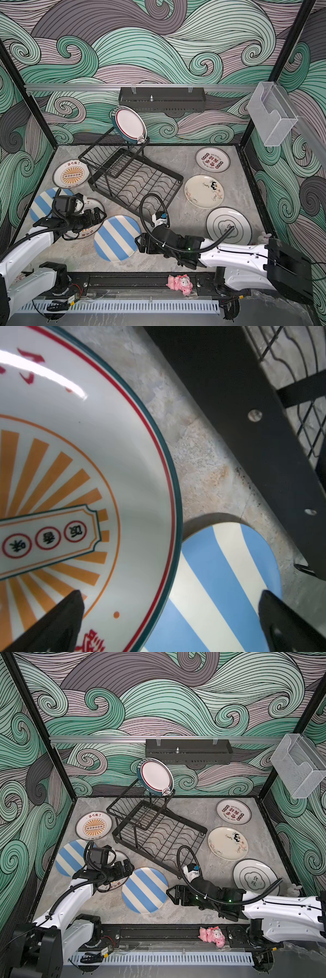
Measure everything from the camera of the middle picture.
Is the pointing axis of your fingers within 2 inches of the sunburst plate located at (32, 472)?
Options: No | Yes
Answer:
No
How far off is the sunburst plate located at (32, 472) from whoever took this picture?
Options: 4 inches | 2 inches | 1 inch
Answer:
4 inches
